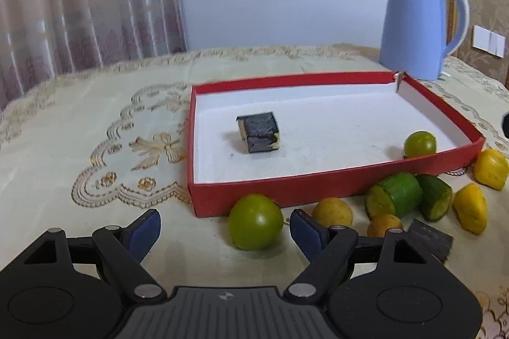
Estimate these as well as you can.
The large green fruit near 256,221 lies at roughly 14.9 centimetres from the camera.
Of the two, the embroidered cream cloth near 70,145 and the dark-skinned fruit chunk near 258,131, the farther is the embroidered cream cloth.
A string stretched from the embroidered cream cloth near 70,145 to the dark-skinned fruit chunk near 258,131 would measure 23.6 centimetres.
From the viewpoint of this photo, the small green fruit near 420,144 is 19.2 centimetres away.
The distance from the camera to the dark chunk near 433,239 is 11.1 centimetres.
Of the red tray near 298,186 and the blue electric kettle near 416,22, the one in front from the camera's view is the red tray.
